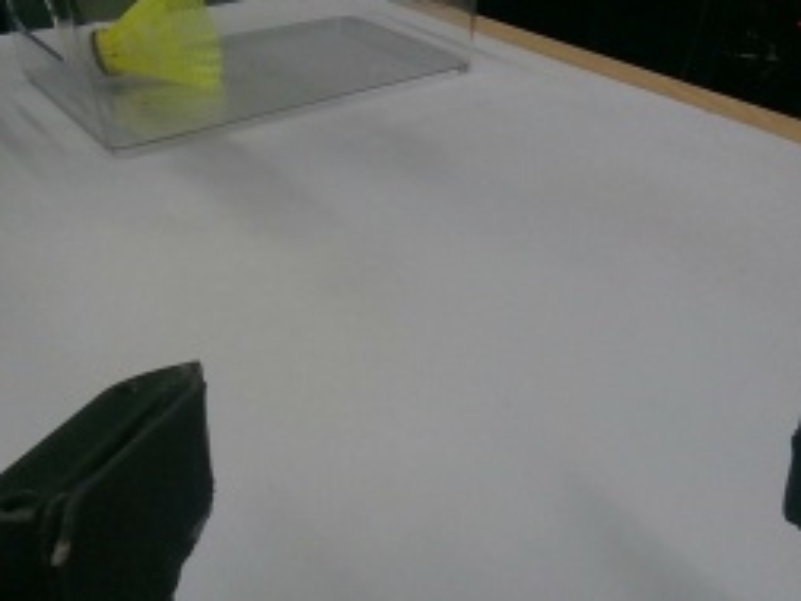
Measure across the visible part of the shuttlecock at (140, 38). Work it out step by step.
Real size ≈ 5.9 cm
Edges: (93, 38), (217, 38)
Size in the image = 217 - 93 = 124 px
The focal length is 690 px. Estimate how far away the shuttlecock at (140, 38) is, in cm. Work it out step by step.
Depth = focal length * real size / size in the image = 690 * 5.9 / 124 = 32.8 cm
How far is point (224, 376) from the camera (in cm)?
23.1
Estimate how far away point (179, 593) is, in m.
0.17
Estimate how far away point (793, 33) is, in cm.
169.5
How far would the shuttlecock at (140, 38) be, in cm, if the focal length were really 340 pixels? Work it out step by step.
Depth = focal length * real size / size in the image = 340 * 5.9 / 124 = 16.2 cm
